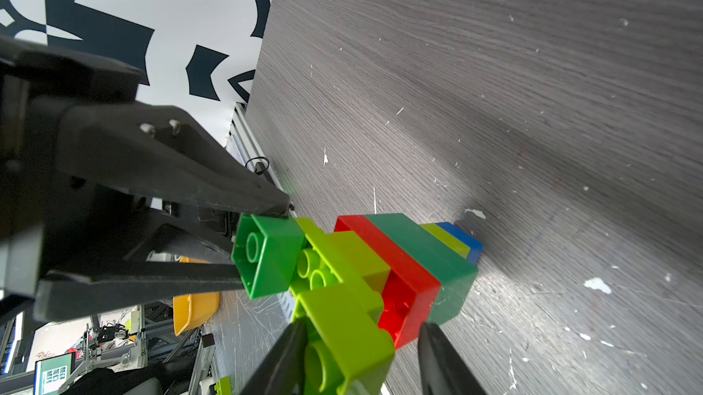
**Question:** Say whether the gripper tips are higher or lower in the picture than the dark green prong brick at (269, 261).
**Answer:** lower

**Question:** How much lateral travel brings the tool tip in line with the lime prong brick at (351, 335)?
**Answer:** left 0.2 inches

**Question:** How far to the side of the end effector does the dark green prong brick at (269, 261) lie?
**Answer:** left 1.7 inches

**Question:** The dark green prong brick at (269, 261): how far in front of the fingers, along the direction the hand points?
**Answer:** 1.1 inches

